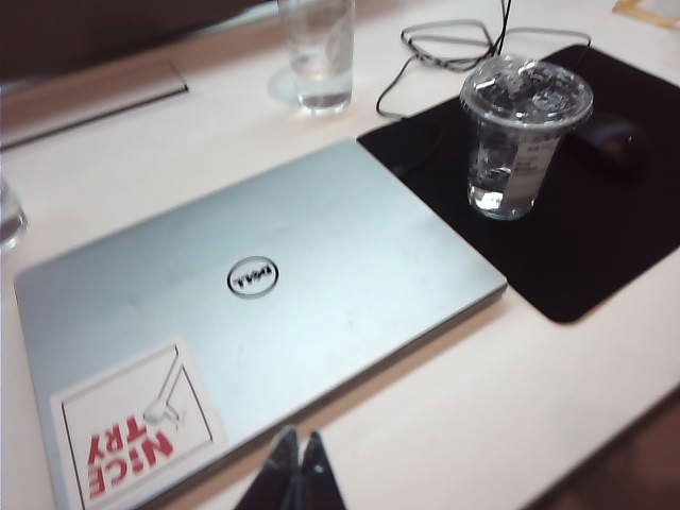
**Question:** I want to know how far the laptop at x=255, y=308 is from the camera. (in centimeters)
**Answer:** 35.7

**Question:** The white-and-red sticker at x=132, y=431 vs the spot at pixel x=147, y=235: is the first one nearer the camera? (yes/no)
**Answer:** Yes

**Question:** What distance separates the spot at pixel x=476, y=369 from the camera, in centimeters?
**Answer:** 33.8

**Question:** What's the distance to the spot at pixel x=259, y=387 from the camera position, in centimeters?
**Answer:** 31.6

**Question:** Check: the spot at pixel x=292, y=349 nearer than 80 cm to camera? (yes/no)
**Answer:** Yes

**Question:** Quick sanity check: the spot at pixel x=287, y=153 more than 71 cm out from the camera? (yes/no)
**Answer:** No

